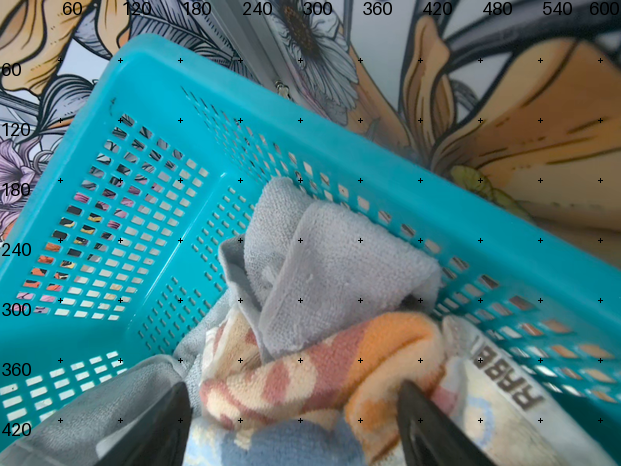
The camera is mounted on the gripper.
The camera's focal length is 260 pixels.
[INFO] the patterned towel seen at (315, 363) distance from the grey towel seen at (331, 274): 1.3 inches
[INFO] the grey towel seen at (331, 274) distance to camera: 4.3 inches
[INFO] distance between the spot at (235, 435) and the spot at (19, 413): 6.9 inches
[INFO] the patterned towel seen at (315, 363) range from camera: 4.0 inches
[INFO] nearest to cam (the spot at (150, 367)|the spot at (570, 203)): the spot at (570, 203)
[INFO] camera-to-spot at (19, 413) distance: 6.2 inches
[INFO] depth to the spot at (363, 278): 4.2 inches
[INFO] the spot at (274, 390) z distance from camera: 4.1 inches
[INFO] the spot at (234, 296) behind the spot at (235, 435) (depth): 1.8 inches
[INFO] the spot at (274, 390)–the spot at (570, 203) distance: 4.8 inches
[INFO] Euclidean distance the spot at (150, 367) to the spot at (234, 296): 4.7 inches
